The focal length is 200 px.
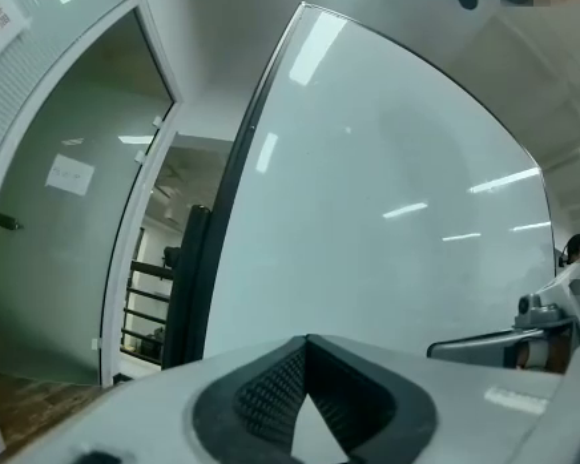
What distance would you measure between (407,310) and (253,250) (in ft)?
0.710

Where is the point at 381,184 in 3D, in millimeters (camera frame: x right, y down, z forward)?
(126, -68, 260)

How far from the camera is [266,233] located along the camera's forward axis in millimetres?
214

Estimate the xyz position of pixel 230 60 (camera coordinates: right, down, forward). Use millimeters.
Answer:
(-616, -1767, 1682)

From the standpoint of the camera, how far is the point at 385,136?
28.1 centimetres

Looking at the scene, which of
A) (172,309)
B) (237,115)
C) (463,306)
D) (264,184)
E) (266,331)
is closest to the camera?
(172,309)

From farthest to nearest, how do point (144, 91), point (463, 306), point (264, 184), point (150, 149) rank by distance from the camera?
point (150, 149) → point (144, 91) → point (463, 306) → point (264, 184)

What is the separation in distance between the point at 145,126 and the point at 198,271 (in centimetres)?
164.3

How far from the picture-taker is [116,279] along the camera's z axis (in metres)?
1.129

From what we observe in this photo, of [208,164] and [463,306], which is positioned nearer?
[463,306]

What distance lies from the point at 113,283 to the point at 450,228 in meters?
1.749

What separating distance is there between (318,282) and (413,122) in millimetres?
333

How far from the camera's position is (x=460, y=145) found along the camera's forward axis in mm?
336

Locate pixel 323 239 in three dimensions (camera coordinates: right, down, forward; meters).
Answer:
(0.039, 0.009, 0.227)

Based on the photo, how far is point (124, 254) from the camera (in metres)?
1.180

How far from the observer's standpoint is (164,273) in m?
1.400

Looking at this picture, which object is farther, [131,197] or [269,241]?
[131,197]

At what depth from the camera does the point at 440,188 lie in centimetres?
29.0

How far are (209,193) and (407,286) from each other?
9.404 ft

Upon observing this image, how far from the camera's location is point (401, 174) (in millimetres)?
273

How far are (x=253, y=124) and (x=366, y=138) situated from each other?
0.531ft

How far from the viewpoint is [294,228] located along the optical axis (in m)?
0.222

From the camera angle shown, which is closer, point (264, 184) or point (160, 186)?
point (264, 184)
